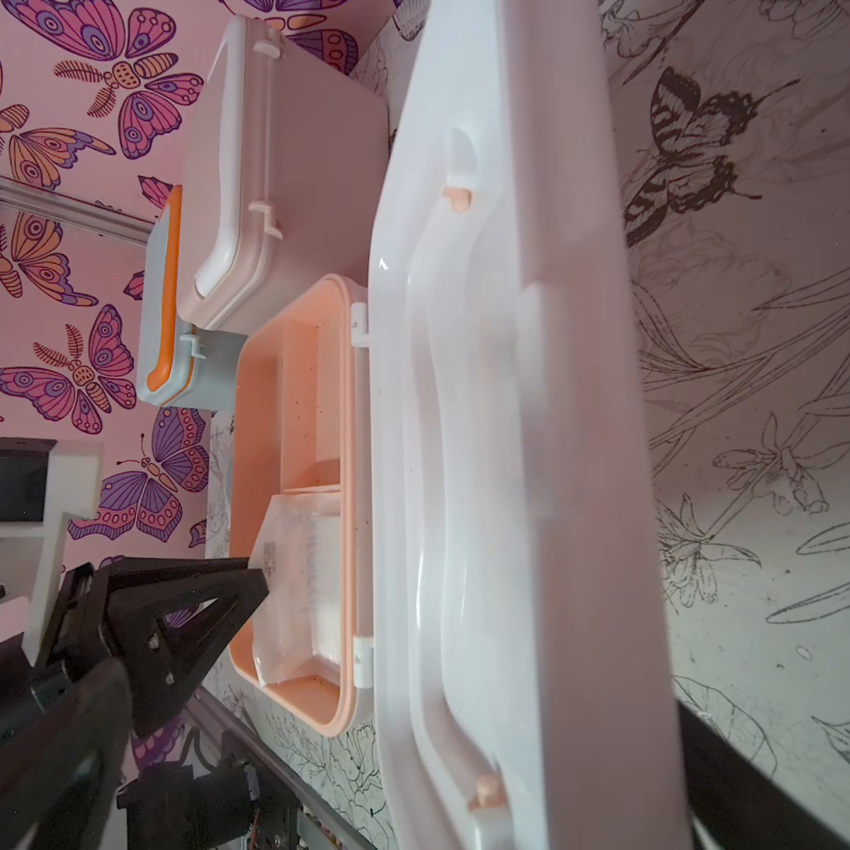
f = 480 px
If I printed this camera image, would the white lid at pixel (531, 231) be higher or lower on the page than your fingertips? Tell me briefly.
In the camera image, the white lid at pixel (531, 231) appears higher than the fingertips.

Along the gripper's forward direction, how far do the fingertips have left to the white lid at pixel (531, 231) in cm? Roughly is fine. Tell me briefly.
Approx. 1 cm.

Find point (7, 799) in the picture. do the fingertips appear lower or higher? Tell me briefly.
In the picture, the fingertips appear higher than point (7, 799).

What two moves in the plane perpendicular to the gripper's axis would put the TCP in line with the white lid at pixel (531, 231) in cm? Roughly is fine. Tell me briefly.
Translate 2 cm to the right and 8 cm up.

